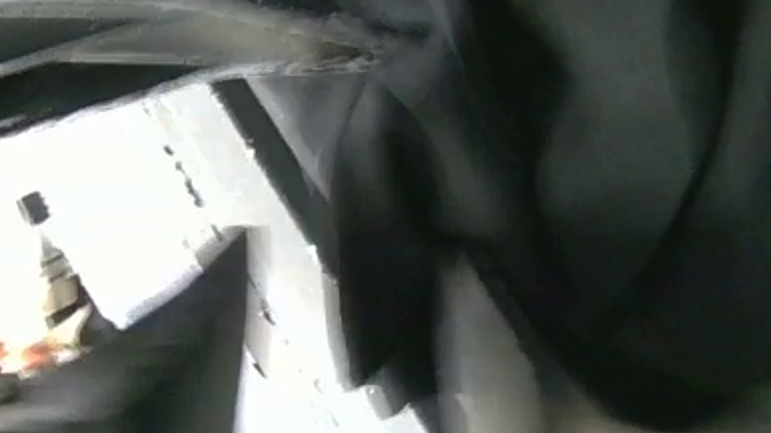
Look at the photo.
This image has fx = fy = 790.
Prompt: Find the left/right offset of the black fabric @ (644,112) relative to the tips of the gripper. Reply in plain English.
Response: Estimate: 4.0 centimeters to the right.

